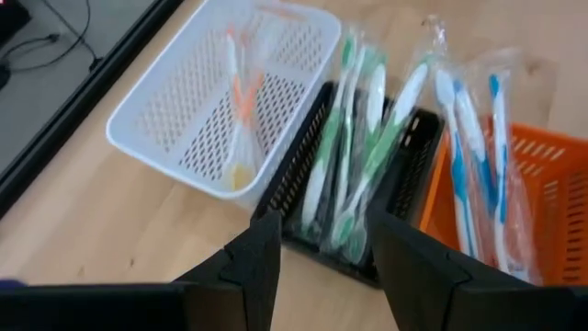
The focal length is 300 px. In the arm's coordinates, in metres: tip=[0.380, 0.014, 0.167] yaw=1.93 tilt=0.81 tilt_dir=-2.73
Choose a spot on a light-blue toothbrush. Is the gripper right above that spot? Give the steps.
Light-blue toothbrush: at (444, 81)
Where the gripper would land: (320, 276)
Gap right in the picture: about 0.106 m
Gap up in the picture: about 0.140 m
Picture right, in the arm's axes = (cos(yaw), sin(yaw)) = (cos(1.93), sin(1.93)) = (-0.352, 0.936)
Picture up, in the arm's axes = (-sin(yaw), cos(yaw)) = (-0.936, -0.352)
Move = gap right * picture right + gap up * picture up = 0.106 * (-0.352, 0.936) + 0.140 * (-0.936, -0.352) = (-0.168, 0.050) m
Target = tip + move = (0.380, 0.014) + (-0.168, 0.050) = (0.212, 0.064) m
Distance to move = sqrt((-0.168)^2 + 0.050^2) = 0.175 m
Lined up (within 0.02 m)? 0.175 >= 0.02, so no
